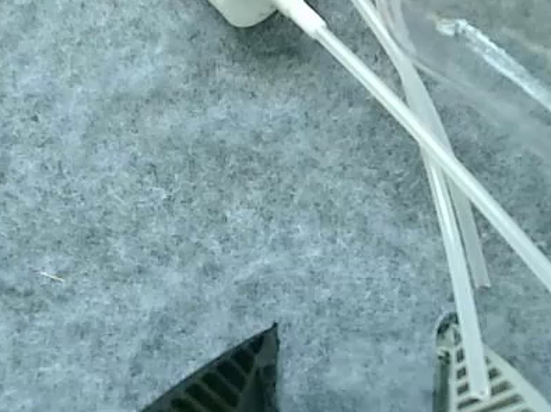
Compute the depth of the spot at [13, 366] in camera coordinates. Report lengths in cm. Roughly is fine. 15 cm
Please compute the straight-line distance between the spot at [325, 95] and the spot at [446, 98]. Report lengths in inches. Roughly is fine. 1 in
